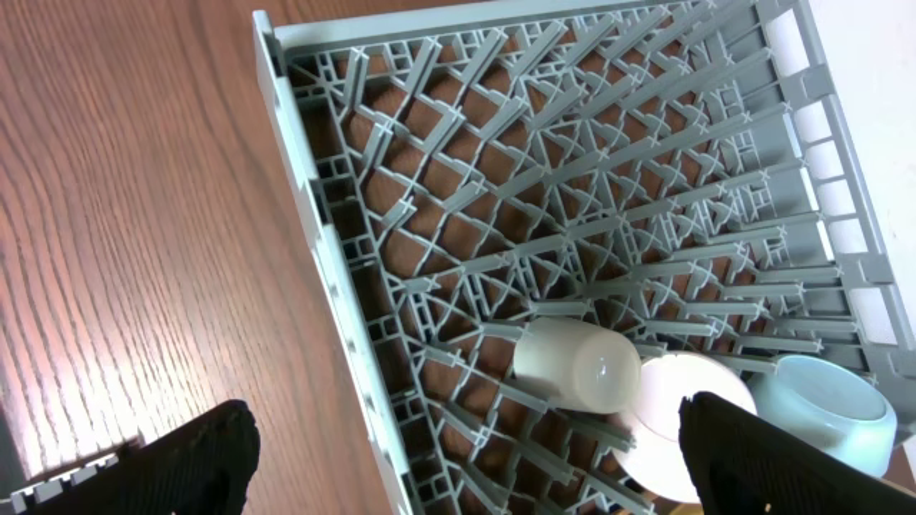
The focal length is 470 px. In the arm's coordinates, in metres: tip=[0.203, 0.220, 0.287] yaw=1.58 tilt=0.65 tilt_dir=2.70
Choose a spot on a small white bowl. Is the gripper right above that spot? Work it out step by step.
Small white bowl: at (681, 374)
Going straight down, the gripper lands at: (346, 344)
Offset right in the image ~ 0.254 m
Offset up in the image ~ -0.023 m
Image right, in the arm's axes = (cos(yaw), sin(yaw)) = (cos(1.58), sin(1.58)) = (-0.009, 1.000)
Image up, in the arm's axes = (-sin(yaw), cos(yaw)) = (-1.000, -0.009)
Move = offset right * image right + offset up * image up = 0.254 * (-0.009, 1.000) + (-0.023) * (-1.000, -0.009) = (0.021, 0.254) m
Target = tip + move = (0.203, 0.220) + (0.021, 0.254) = (0.224, 0.474) m
Distance to move = sqrt(0.021**2 + 0.254**2) = 0.255 m
Lined up (within 0.02 m)? 0.255 >= 0.02, so no
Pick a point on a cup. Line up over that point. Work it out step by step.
Cup: at (577, 358)
Going straight down, the gripper lands at: (346, 344)
Offset right in the image ~ 0.153 m
Offset up in the image ~ -0.007 m
Image right, in the arm's axes = (cos(yaw), sin(yaw)) = (cos(1.58), sin(1.58)) = (-0.009, 1.000)
Image up, in the arm's axes = (-sin(yaw), cos(yaw)) = (-1.000, -0.009)
Move = offset right * image right + offset up * image up = 0.153 * (-0.009, 1.000) + (-0.007) * (-1.000, -0.009) = (0.006, 0.153) m
Target = tip + move = (0.203, 0.220) + (0.006, 0.153) = (0.209, 0.373) m
Distance to move = sqrt(0.006**2 + 0.153**2) = 0.153 m
Lined up already (within 0.02 m)? 0.153 >= 0.02, so no
